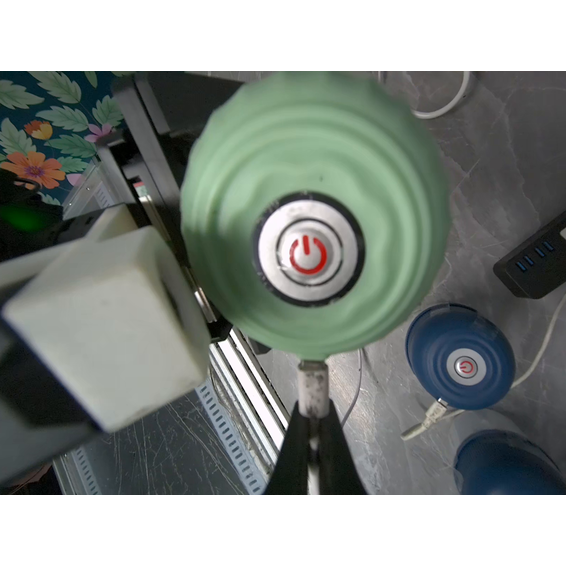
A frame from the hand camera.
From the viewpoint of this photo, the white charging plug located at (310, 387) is 0.080 metres away.
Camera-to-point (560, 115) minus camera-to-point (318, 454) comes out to 0.164 metres.
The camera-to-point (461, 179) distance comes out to 0.282 metres.
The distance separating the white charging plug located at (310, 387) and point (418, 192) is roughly 0.064 metres.
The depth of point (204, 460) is 0.448 metres.
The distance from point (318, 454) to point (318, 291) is 0.049 metres.
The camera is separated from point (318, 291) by 0.067 metres.
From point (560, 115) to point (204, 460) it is 0.695 metres.
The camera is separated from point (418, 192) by 0.057 metres.
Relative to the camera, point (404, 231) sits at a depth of 0.060 metres.
